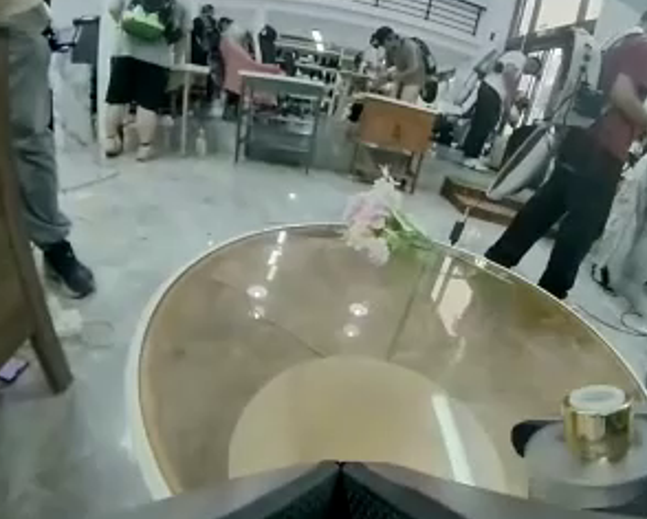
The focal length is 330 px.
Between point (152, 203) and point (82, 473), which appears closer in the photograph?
point (82, 473)

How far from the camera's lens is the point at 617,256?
188.2 cm

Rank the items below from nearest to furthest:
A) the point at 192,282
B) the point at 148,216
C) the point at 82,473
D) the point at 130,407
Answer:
the point at 130,407 < the point at 192,282 < the point at 82,473 < the point at 148,216

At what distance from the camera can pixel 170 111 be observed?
2.75 metres

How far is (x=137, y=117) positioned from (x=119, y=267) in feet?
6.23

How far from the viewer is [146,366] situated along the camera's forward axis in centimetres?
25.4

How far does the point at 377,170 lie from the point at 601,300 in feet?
6.95

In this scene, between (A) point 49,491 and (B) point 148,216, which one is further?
(B) point 148,216

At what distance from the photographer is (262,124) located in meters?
3.09

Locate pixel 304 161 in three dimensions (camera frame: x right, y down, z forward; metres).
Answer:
(-0.174, -0.906, 3.038)

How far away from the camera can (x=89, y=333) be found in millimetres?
807

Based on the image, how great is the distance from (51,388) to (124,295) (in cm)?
41.4

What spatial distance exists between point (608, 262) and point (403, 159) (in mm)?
1917

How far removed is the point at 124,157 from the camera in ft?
8.20

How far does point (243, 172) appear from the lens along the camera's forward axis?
2550 millimetres

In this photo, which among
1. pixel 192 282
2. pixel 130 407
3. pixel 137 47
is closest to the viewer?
pixel 130 407

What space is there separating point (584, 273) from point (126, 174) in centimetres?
340.2

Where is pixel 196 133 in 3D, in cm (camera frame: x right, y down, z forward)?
(-113.0, -114.9, 284.6)

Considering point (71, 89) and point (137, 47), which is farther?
point (71, 89)

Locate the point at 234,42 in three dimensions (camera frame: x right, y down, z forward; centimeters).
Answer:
(-88.4, -216.3, 300.4)

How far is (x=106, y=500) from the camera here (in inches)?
17.62

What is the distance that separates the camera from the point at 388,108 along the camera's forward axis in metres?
2.65

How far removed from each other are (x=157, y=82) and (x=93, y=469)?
2701 millimetres
